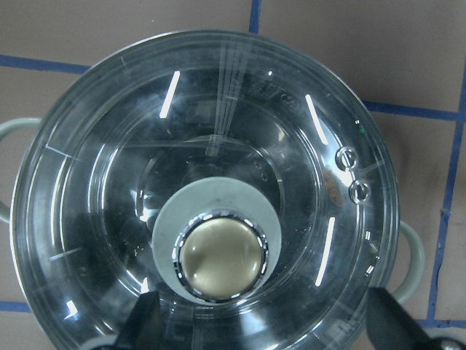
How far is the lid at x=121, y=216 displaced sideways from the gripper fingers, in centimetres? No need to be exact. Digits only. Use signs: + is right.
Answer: -10
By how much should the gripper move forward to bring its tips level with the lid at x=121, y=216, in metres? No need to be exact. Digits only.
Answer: 0.11
